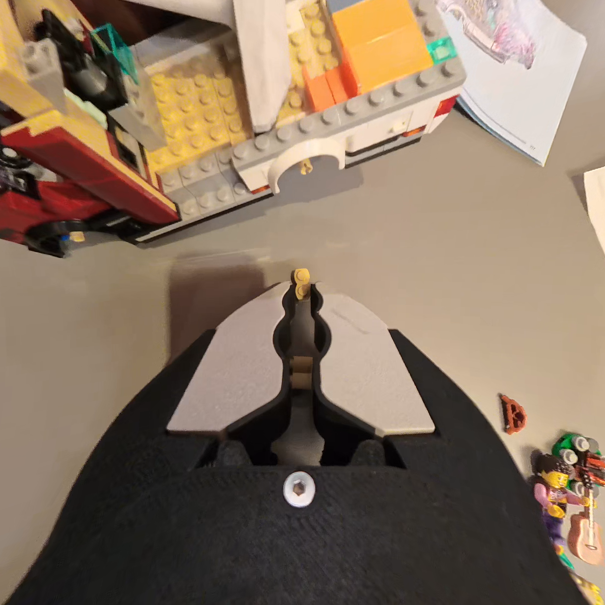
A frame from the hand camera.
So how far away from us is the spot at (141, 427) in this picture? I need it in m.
Approximately 0.06 meters.

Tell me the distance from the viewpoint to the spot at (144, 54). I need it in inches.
Approximately 4 inches.

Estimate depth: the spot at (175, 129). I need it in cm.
Approximately 10 centimeters.

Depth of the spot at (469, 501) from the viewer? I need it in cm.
Approximately 5 centimeters.

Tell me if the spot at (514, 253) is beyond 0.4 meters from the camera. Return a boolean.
False

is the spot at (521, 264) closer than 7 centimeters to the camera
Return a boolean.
False

